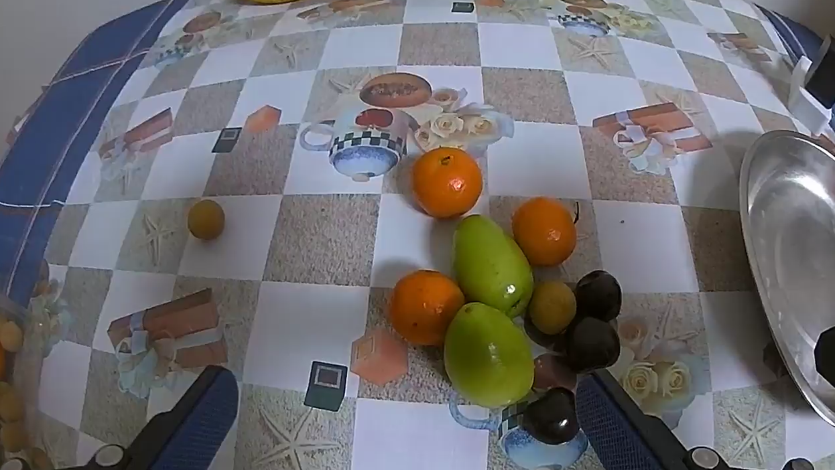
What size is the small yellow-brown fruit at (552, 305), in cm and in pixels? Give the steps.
Actual size ~ 2.7 cm
Edges: (544, 333), (561, 280)
Size in the image = sqrt((561 - 544)**2 + (333 - 280)**2) = 56 px
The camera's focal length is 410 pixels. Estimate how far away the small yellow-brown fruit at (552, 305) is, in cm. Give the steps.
Distance = focal length * actual size / size in the image = 410 * 2.7 / 56 = 19.8 cm
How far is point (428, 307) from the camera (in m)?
0.18
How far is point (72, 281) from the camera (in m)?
0.25
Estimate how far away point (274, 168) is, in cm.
27.0
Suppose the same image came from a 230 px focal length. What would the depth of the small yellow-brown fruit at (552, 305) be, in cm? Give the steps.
Distance = focal length * actual size / size in the image = 230 * 2.7 / 56 = 11.1 cm
